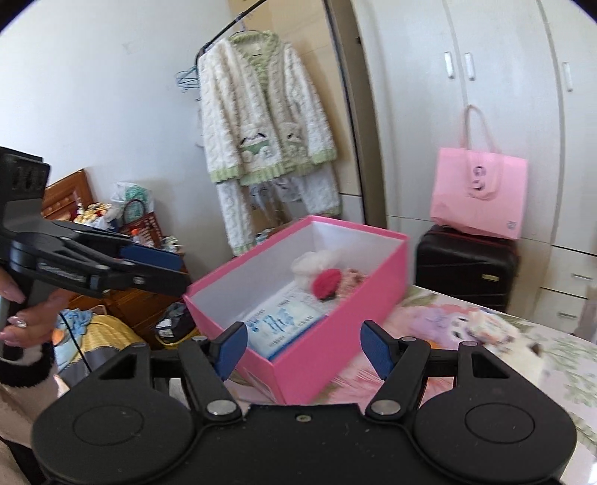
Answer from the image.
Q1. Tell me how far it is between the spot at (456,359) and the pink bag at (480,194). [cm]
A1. About 84.9 centimetres apart.

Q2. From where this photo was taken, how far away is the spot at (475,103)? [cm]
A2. 66.4 centimetres.

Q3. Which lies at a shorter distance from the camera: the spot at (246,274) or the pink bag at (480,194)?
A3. Closer: the spot at (246,274)

